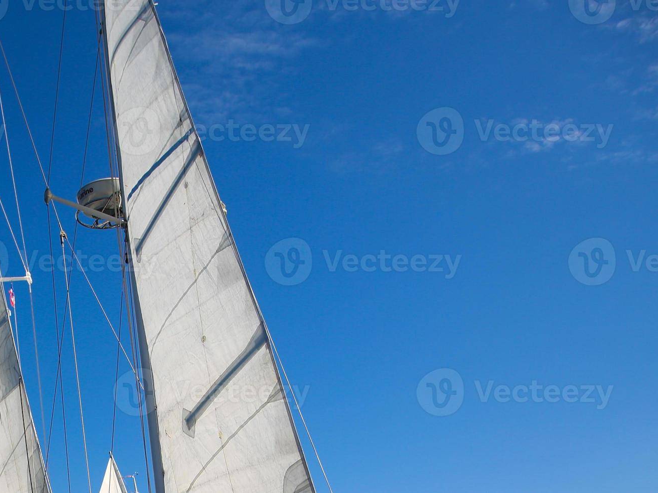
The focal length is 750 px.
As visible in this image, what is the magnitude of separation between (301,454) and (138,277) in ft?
11.1

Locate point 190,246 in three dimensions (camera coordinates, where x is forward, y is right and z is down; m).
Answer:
(9.29, -1.75, 0.00)

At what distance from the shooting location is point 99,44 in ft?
38.7

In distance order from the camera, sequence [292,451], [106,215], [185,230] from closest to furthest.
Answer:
[292,451] < [185,230] < [106,215]

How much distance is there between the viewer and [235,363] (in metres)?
8.59

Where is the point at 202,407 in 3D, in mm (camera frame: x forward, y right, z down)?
(8750, -1504, 1909)

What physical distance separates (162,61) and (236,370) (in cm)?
447

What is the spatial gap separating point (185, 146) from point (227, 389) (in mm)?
3242

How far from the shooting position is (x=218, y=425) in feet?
28.0

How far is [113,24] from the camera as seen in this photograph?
36.3 ft

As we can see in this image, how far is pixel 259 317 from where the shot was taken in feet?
28.1

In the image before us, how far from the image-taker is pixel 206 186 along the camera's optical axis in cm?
935

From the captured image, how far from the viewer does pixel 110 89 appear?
425 inches

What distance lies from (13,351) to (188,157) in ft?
21.2

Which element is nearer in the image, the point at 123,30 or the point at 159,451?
the point at 159,451

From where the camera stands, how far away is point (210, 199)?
9.28 metres

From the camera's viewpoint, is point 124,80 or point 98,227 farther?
point 98,227

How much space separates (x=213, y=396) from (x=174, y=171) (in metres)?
3.00

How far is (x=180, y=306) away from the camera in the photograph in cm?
917

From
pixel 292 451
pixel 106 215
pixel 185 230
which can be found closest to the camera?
pixel 292 451

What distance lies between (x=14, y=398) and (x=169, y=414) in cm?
576

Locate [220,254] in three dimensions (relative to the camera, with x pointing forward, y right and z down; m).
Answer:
(9.00, -1.32, 0.10)

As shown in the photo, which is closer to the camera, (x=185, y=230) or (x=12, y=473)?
(x=185, y=230)
